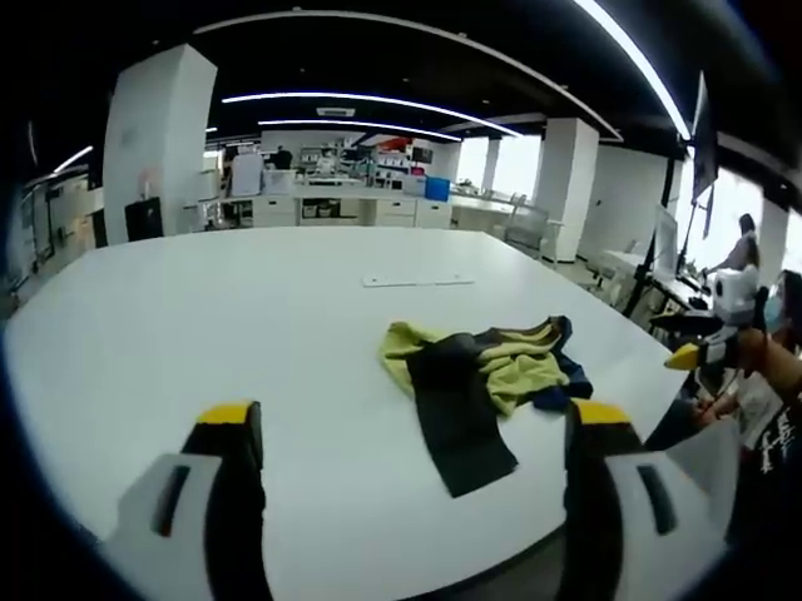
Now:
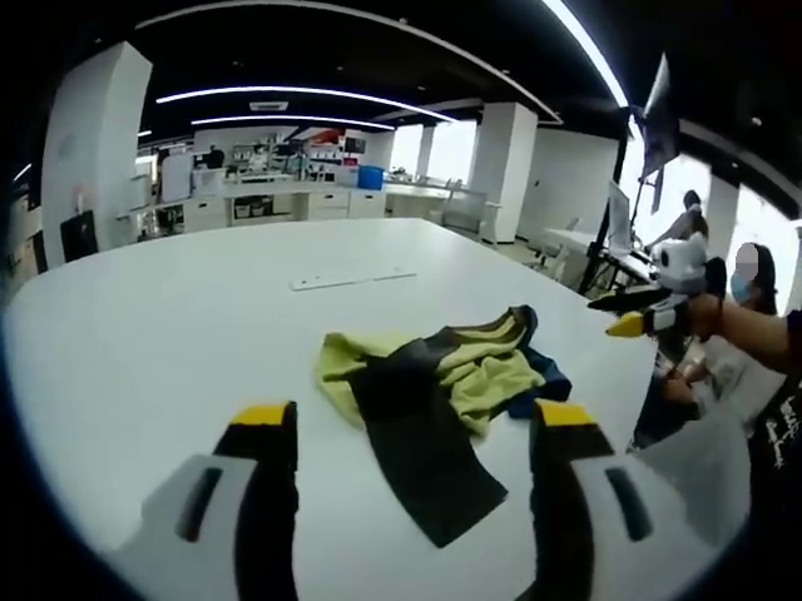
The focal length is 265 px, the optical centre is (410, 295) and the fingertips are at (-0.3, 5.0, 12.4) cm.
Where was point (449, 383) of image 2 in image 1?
[487, 371]
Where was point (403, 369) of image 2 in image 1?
[451, 355]
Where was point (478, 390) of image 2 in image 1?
[510, 378]
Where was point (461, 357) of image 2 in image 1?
[500, 351]
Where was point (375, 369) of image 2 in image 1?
[428, 353]
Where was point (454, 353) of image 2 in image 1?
[495, 348]
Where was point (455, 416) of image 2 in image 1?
[488, 395]
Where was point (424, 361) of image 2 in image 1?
[469, 350]
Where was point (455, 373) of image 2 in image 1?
[493, 363]
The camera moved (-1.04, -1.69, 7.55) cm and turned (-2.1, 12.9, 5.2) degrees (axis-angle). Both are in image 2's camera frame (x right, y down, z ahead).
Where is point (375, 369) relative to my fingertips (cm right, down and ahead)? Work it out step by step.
In image 1: (428, 353)
Lens distortion: too large to triangulate
Estimated depth ≈ 28.7 cm
Right of the camera ≈ -4.0 cm
Down from the camera ≈ 8.4 cm
From the fingertips = (right, down, depth) - fingertips = (-4.0, 8.4, 28.7) - (-0.3, 5.0, 12.4) = (-3.7, 3.4, 16.3) cm
If I closed now, would that point be between the fingertips? no
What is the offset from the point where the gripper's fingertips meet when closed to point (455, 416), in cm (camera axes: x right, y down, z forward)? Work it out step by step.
In image 1: (488, 395)
Lens distortion: small
Without the rotation = (488, 395) rotated by (2.1, -12.9, -5.2) degrees = (433, 376)
Parallax in y = 376 - 416 = -40 px
Pixels from centre = 376 - 295 = 81 px
Depth = (focal length * move down - pixels from centre * move ahead) / parallax = (265 * (-1.69) - 81 * 7.55) / (-40) = (-447.85 - 611.55) / (-40) = -1059.4 / (-40) = 26.5 cm
Right of the camera ≈ 4.9 cm
Down from the camera ≈ 13.2 cm
From the fingertips = (right, down, depth) - fingertips = (4.9, 13.2, 26.5) - (-0.3, 5.0, 12.4) = (5.2, 8.2, 14.1) cm
If I closed now, would that point be between the fingertips? no
